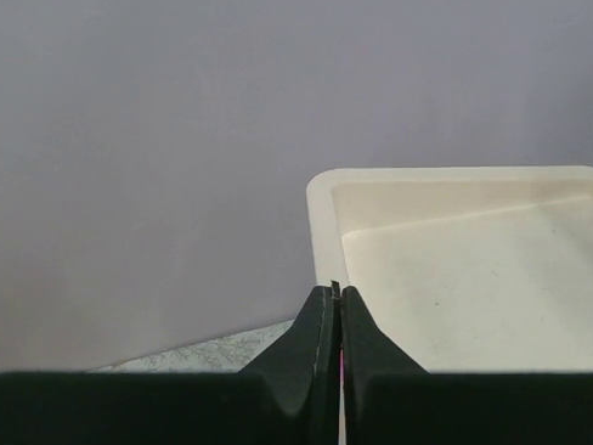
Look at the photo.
The distance between the lens and point x=13, y=46 is 40.1 centimeters.
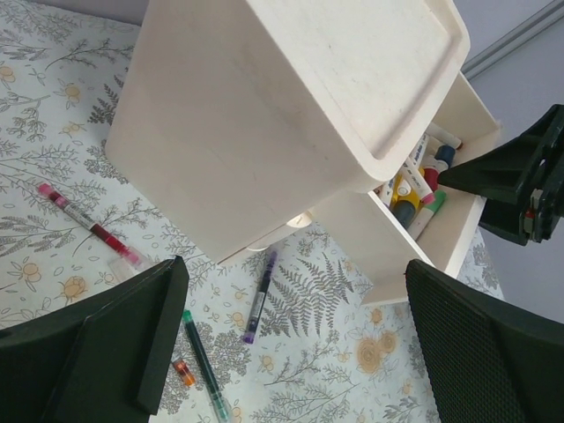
The distance between the lens and point x=428, y=387 is 53.1 centimeters.
